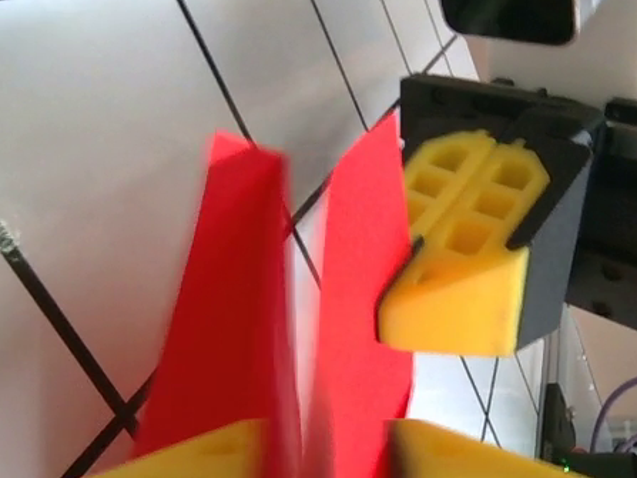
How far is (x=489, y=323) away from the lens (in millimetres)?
143

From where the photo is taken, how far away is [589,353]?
0.74 metres

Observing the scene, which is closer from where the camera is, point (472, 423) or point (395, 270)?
point (395, 270)

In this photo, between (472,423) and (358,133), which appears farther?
(472,423)

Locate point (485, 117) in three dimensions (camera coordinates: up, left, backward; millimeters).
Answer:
(39, -53, -178)

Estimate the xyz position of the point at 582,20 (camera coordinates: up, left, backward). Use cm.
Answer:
(5.8, -7.0, -14.8)

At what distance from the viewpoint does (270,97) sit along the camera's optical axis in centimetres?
22.3

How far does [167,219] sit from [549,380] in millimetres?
479

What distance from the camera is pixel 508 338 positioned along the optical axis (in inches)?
5.76

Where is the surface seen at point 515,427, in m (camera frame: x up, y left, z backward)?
(-0.139, -0.145, -0.411)

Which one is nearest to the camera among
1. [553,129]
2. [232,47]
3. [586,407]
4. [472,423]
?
[553,129]

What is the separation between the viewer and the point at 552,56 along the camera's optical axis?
175mm

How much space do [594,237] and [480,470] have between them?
132mm

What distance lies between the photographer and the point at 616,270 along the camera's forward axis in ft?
0.58

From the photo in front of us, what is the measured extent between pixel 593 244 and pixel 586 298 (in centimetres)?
2.0

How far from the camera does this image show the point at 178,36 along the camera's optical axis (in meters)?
0.18

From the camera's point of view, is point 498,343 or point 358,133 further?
point 358,133

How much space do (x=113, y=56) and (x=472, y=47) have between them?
0.45 m

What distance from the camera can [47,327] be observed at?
0.13 metres

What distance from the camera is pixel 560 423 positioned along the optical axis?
50.0cm

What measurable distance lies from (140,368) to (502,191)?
0.347 ft

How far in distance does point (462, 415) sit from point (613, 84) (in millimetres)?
219

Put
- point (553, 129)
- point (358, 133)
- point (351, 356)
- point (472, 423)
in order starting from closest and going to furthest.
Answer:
point (351, 356) < point (553, 129) < point (358, 133) < point (472, 423)
